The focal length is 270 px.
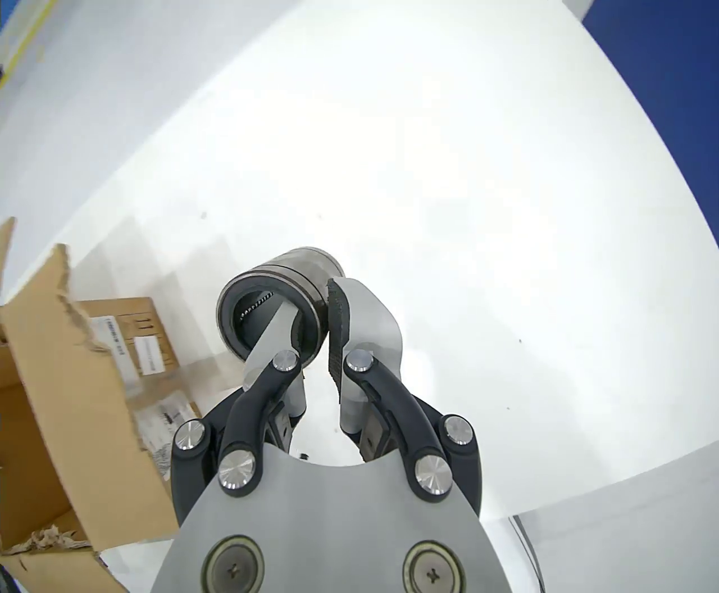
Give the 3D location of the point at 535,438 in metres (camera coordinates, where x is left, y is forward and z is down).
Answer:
(-0.183, 0.245, 0.143)

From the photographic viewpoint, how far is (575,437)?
234 millimetres

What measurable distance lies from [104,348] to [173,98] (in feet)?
1.115

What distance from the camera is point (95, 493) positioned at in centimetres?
20.1

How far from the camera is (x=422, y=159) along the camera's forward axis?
265 mm

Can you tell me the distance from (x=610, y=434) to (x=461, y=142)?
0.307 metres

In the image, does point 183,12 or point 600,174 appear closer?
point 600,174

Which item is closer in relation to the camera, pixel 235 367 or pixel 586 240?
pixel 586 240

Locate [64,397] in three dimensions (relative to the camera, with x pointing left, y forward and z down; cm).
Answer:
(21.8, 20.2, 8.5)

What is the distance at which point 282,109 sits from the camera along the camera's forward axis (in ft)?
0.998

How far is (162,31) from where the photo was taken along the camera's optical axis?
350mm

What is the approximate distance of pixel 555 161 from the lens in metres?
0.230

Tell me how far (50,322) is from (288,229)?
0.718 feet

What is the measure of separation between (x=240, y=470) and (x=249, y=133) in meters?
0.354

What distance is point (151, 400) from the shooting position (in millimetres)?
311

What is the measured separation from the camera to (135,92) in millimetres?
368

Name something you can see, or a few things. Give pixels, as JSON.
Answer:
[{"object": "dark metal cylinder", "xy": [271, 308]}]

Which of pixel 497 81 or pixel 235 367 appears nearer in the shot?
pixel 497 81
